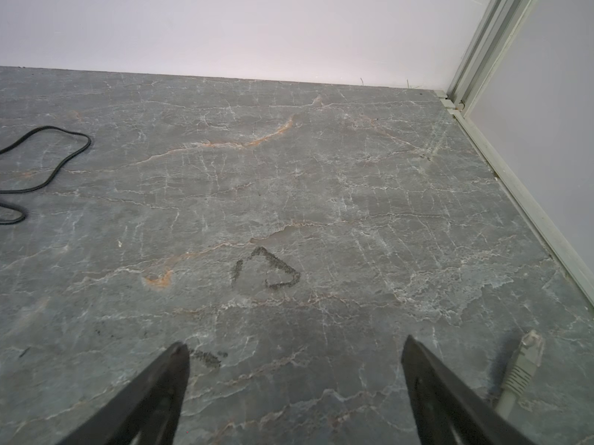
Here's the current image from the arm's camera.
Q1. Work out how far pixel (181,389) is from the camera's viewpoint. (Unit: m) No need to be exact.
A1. 0.09

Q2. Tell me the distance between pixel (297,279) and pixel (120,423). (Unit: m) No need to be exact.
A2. 0.13

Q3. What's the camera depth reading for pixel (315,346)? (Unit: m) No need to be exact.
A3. 0.16

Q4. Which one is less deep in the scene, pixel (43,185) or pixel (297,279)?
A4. pixel (297,279)

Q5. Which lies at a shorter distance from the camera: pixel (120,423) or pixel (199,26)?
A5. pixel (120,423)

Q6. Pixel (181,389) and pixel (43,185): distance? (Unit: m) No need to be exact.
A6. 0.24

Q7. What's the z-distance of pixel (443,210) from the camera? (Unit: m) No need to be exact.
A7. 0.23

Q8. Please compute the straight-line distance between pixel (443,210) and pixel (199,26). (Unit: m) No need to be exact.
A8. 0.39

